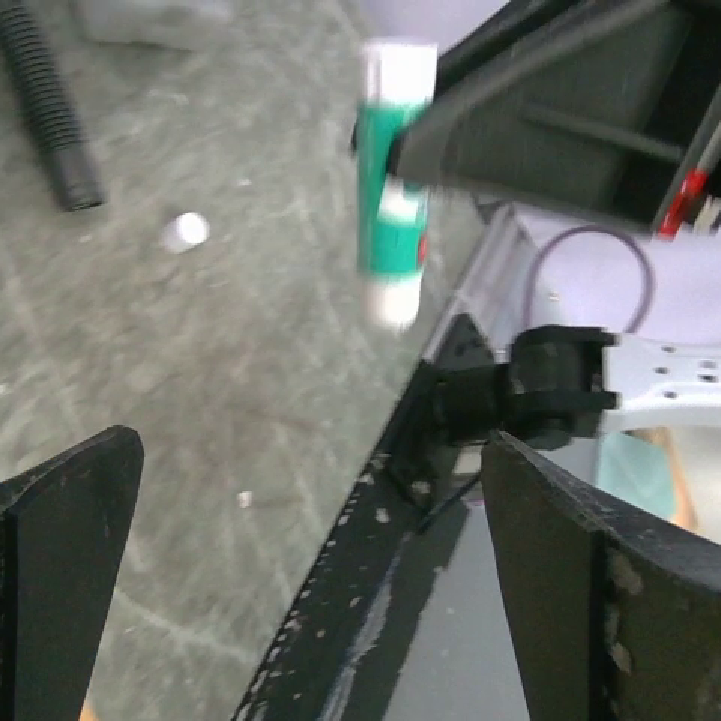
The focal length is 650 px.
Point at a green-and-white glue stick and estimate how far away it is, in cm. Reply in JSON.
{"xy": [400, 60], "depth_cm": 14.5}
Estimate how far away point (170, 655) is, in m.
0.36
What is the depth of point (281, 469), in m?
0.44
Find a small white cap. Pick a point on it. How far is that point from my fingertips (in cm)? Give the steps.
Where the fingertips would meet: pixel (308, 440), depth ~ 14.9 cm
Small white cap: pixel (188, 229), depth ~ 39.0 cm
Forward = object depth - fingertip depth = 39.0 - 14.9 = 24.1 cm
Right of the fingertips ~ -8.2 cm
Down from the fingertips ~ -9.9 cm
Distance = sqrt(forward**2 + right**2 + down**2) = sqrt(24.1**2 + (-8.2)**2 + (-9.9)**2) = 27.3 cm
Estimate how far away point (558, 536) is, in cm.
9.6
